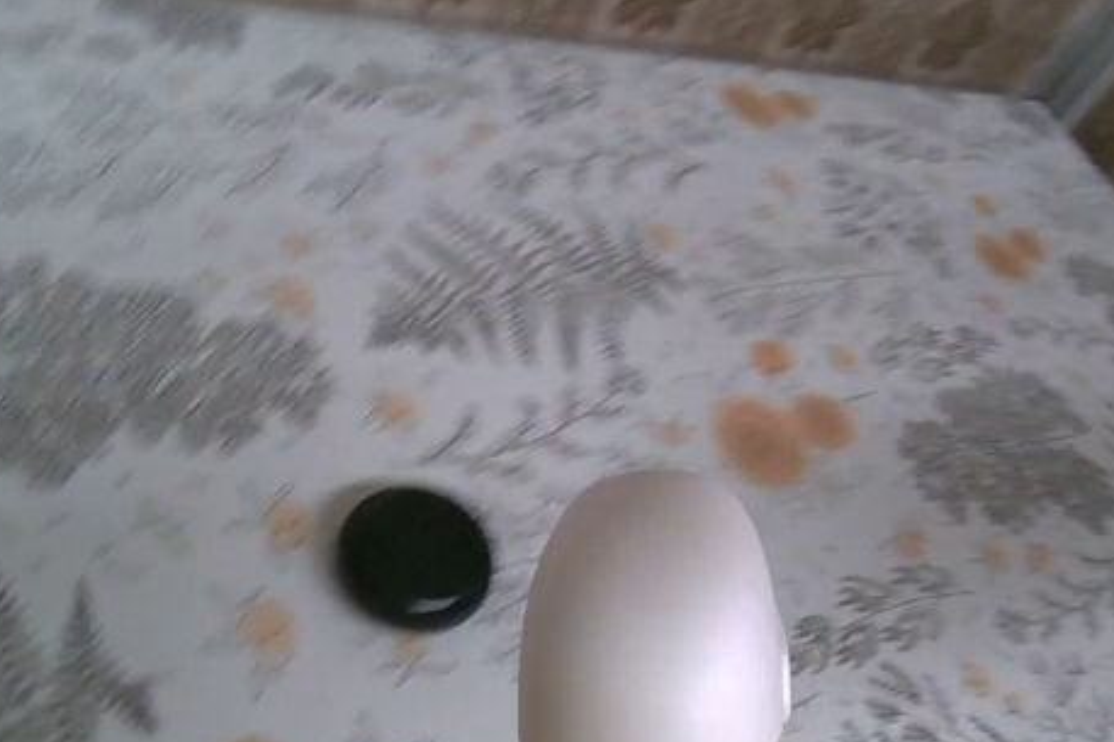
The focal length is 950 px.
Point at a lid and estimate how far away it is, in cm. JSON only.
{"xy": [655, 648], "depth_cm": 6.6}
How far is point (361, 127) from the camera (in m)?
0.414
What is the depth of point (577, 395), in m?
0.377
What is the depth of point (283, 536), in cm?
29.2
